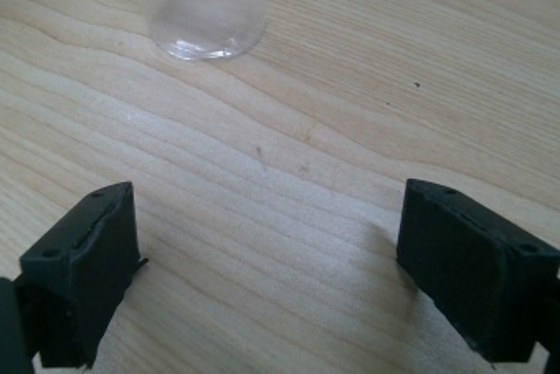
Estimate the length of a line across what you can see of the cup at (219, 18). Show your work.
Real size: about 5.1 cm
Edges: (146, 18), (263, 18)
Size in the image = 263 - 146 = 117 px
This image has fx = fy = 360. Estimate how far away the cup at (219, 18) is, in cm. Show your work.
Depth = focal length * real size / size in the image = 360 * 5.1 / 117 = 15.7 cm
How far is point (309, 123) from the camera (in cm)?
12.7
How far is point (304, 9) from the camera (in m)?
0.158
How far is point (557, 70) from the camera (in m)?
0.139
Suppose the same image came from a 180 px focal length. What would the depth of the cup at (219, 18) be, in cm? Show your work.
Depth = focal length * real size / size in the image = 180 * 5.1 / 117 = 7.8 cm
